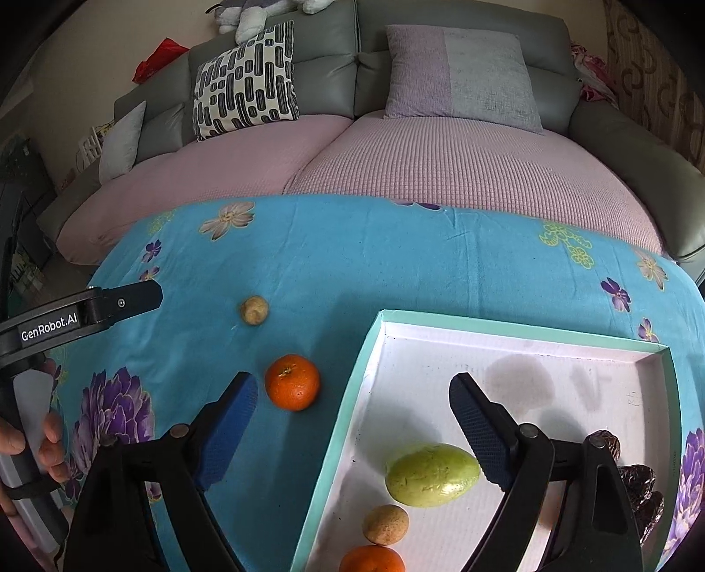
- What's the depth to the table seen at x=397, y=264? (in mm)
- Roughly 246 mm
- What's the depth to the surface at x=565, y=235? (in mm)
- Roughly 243 mm
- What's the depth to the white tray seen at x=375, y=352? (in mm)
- Roughly 185 mm
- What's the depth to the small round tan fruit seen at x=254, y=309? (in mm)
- Roughly 218 mm
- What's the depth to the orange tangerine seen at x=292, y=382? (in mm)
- Roughly 164 mm
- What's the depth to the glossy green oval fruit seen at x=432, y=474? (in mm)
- Roughly 110 mm
